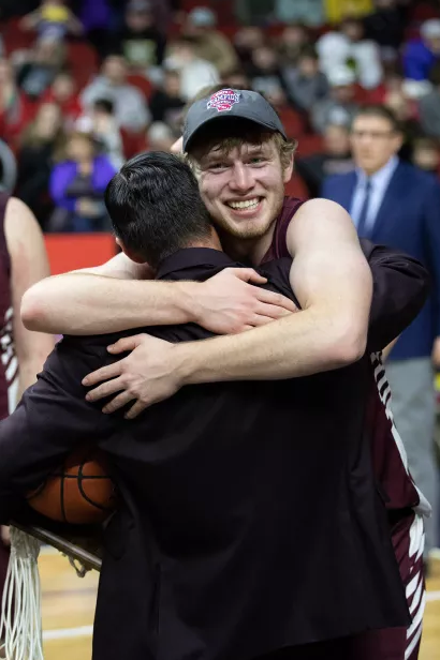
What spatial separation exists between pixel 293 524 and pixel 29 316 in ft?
1.88

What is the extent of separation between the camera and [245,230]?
252 centimetres

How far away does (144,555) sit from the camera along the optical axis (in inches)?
88.4

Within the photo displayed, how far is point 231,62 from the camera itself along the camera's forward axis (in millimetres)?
13578

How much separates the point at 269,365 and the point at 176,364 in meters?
0.15

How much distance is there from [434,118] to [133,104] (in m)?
3.45

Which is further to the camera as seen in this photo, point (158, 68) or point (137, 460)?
point (158, 68)

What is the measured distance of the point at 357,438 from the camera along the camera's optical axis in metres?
2.34

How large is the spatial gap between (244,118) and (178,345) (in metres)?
0.46

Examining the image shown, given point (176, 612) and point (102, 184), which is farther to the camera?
point (102, 184)

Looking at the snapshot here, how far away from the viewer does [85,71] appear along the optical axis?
45.1 ft

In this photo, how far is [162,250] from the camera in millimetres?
2334

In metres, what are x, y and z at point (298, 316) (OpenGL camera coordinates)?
(0.13, 0.02, -2.26)

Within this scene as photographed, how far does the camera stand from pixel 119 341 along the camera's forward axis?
7.43 feet

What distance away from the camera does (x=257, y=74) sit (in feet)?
45.7

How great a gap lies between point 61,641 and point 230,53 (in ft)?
30.4

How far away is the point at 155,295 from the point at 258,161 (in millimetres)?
409

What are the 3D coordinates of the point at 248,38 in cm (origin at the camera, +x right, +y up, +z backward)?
(30, 311, -1464)

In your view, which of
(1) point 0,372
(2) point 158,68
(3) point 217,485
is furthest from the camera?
(2) point 158,68

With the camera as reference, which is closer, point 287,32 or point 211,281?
point 211,281

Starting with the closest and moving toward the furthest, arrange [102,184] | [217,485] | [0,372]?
[217,485]
[0,372]
[102,184]

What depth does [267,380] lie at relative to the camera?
7.32 feet

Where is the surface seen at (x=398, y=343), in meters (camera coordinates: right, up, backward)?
(0.81, -0.06, -6.25)
